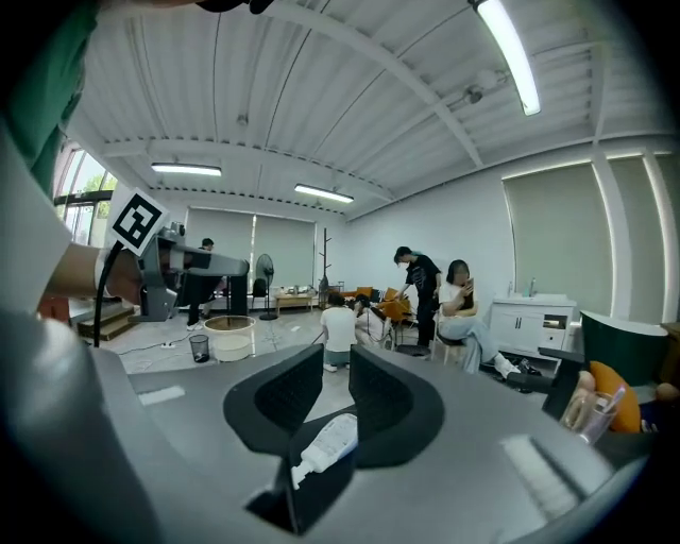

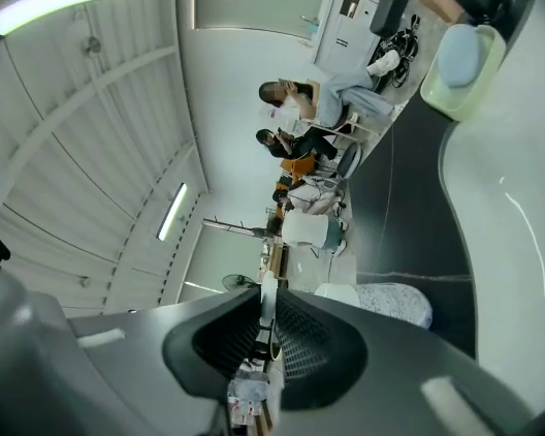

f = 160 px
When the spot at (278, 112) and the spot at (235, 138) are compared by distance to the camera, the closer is the spot at (278, 112).
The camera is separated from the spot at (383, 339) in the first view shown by 6 feet.
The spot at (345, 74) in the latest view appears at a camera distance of 3 feet.
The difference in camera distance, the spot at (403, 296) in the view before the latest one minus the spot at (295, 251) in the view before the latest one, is -5 feet.
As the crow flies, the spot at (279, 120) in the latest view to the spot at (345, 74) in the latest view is 5 feet.
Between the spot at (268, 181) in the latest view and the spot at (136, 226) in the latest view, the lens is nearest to the spot at (136, 226) in the latest view.
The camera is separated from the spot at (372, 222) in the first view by 13 feet.
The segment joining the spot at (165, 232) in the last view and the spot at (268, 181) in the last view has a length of 8 feet.
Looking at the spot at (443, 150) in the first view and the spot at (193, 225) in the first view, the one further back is the spot at (193, 225) in the first view.
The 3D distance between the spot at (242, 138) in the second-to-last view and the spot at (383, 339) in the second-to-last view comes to 10 feet.
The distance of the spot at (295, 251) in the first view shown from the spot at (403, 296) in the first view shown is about 10 feet.
